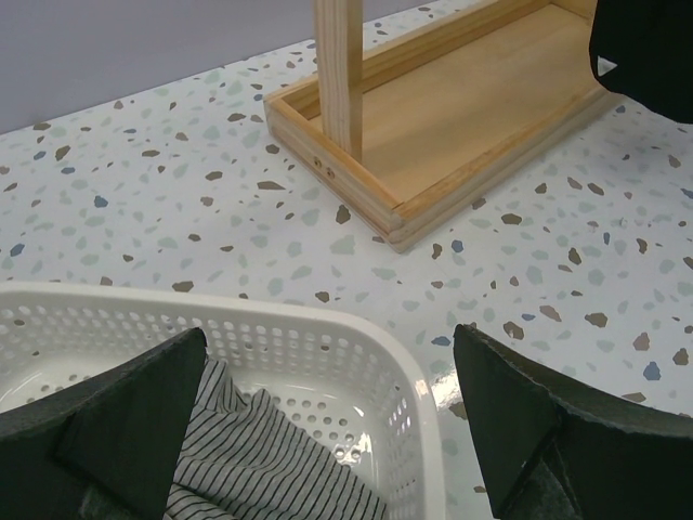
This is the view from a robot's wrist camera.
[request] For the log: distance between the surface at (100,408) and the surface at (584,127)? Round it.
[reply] 0.59 metres
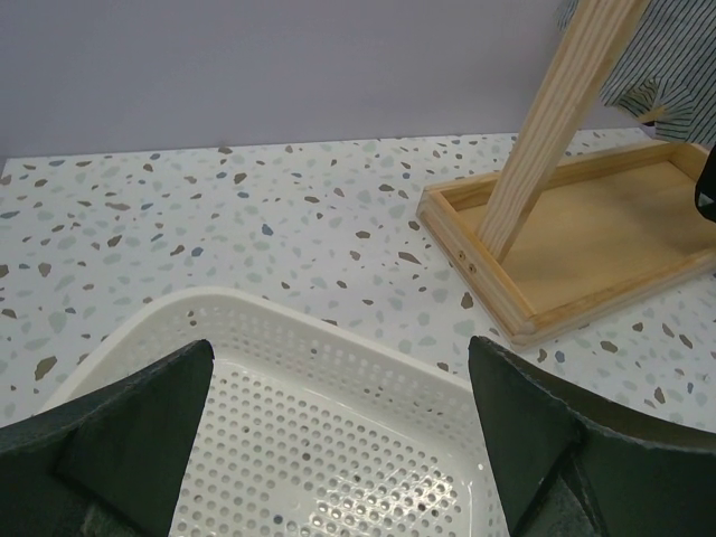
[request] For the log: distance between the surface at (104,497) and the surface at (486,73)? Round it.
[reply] 0.75 metres
